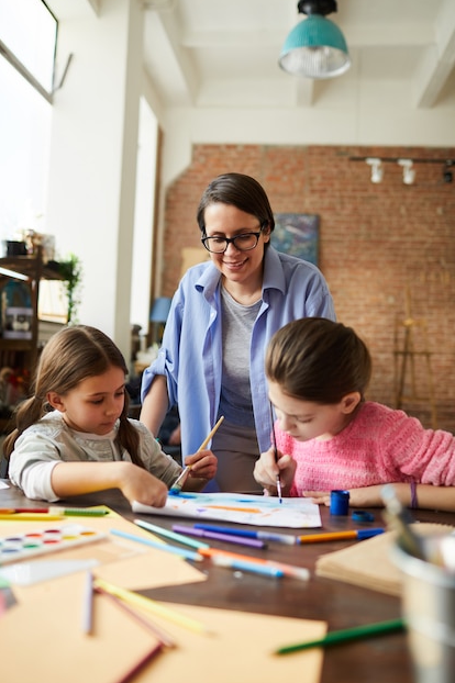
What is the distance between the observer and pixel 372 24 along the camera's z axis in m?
6.02

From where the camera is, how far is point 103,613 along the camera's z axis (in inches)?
26.4

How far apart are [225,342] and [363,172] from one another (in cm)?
601

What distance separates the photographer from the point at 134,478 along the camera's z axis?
43.3 inches

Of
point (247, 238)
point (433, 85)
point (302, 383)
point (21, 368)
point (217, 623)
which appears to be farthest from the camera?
point (433, 85)

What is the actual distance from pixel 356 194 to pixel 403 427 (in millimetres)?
6456

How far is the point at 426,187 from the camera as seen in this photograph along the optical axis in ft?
24.4

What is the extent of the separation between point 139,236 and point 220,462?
5.65 m

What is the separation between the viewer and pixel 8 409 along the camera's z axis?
3.75 meters

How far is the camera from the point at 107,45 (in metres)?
4.62

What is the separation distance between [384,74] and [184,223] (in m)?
2.75

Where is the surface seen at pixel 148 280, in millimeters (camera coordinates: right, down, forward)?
(-871, -676, 7272)

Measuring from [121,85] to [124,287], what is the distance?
1.41m

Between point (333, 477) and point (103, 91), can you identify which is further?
point (103, 91)

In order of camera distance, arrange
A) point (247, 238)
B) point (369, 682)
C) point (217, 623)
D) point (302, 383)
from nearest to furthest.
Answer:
point (369, 682), point (217, 623), point (302, 383), point (247, 238)

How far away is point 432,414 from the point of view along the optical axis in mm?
7230

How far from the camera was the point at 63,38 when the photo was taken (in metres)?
4.68

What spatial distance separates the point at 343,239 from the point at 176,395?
5.73m

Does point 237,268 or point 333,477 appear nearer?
point 333,477

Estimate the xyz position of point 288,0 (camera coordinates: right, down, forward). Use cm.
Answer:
(52, -288, 554)

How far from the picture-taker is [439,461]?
1.30 m

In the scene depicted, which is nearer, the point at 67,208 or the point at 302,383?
the point at 302,383

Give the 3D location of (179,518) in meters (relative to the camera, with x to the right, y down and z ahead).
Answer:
(-0.08, 0.30, 1.10)
